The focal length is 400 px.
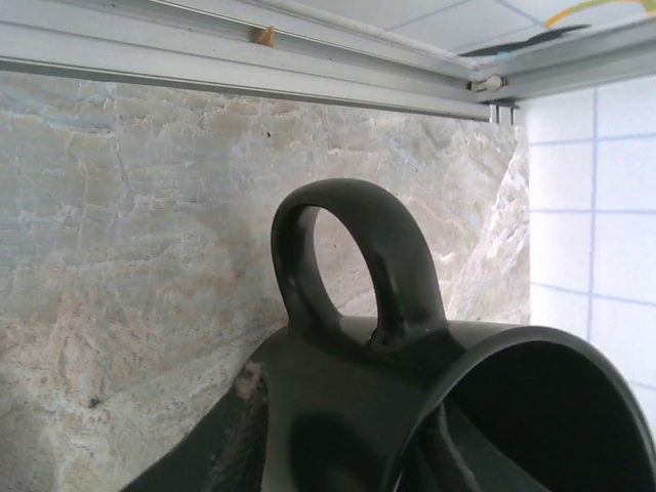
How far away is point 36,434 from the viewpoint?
10.4cm

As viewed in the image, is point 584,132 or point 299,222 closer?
point 299,222

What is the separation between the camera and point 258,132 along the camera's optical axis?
147 mm

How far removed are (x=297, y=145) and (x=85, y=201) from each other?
0.080m

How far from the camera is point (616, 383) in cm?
9.2

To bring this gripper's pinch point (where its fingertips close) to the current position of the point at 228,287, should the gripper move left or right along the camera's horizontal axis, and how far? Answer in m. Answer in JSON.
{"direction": "left", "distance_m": 0.036}

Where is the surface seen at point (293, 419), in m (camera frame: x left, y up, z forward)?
(0.008, -0.040, 0.092)

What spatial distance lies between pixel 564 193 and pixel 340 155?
26.7 cm

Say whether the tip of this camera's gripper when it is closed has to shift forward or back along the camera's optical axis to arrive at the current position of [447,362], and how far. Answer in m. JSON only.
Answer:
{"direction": "back", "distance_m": 0.025}

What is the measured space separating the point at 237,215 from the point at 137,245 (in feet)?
0.116

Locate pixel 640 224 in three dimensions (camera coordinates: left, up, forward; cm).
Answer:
(-25.0, 1.8, 31.7)

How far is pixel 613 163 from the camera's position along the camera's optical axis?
322mm

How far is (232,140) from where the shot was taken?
0.140 metres

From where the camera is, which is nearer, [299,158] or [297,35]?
[299,158]

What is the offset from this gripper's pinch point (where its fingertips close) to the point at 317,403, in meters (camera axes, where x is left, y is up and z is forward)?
(0.003, -0.001, -0.007)

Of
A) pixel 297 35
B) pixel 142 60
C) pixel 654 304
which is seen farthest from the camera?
pixel 654 304

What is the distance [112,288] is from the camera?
0.115 metres

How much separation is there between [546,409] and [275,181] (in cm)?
11.5

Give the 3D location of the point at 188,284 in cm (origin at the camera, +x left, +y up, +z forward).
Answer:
(4.5, -1.2, 13.1)

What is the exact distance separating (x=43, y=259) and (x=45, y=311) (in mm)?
13

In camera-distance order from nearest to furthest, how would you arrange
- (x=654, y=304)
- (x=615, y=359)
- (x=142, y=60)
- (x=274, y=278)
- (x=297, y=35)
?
(x=142, y=60) → (x=274, y=278) → (x=297, y=35) → (x=654, y=304) → (x=615, y=359)

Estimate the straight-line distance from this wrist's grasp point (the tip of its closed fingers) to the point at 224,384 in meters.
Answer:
0.062

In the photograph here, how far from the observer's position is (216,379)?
140 mm

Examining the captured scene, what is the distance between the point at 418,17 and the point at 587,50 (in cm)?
14.9

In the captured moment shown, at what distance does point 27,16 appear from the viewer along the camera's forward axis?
0.342 ft

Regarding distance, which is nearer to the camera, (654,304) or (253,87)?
(253,87)

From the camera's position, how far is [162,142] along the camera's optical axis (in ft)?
0.403
